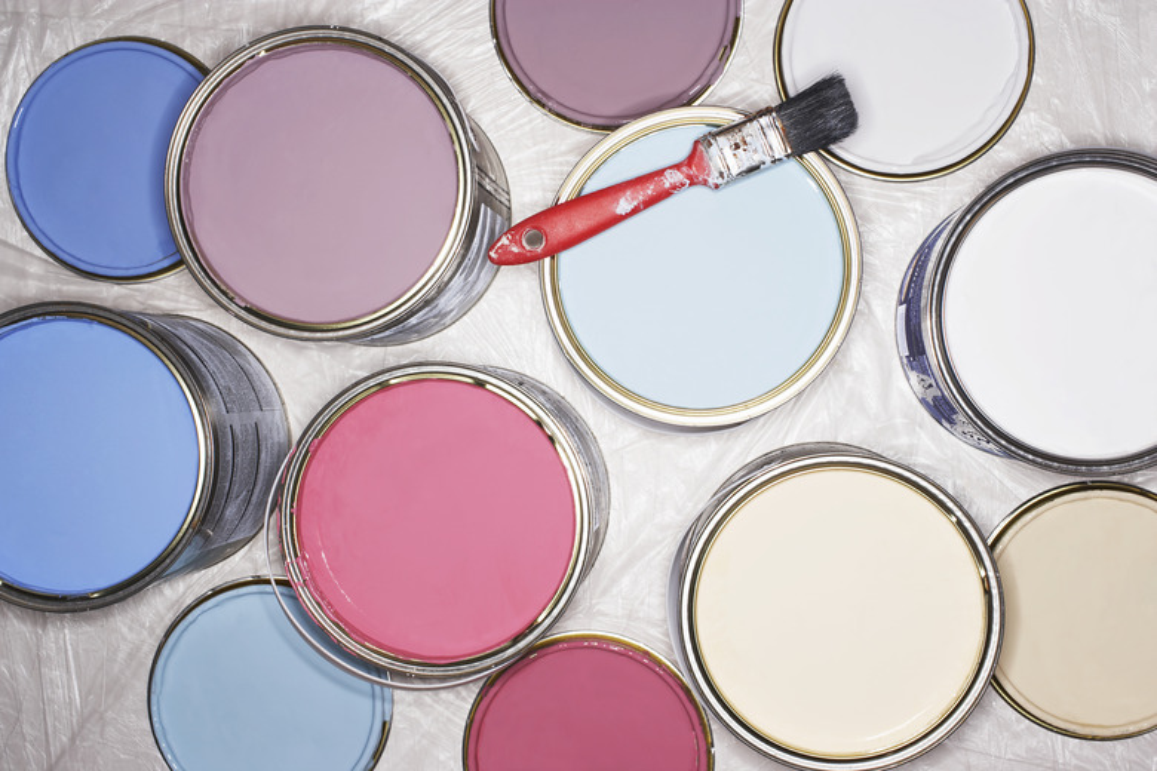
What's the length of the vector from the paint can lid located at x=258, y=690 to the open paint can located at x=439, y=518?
0.187m.
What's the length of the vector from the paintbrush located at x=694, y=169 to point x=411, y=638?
0.298m.
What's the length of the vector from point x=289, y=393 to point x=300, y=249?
0.123m.
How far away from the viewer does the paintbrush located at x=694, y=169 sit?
0.550m.
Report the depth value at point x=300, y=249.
0.552m.
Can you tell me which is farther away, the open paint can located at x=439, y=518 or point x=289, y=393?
Point x=289, y=393.
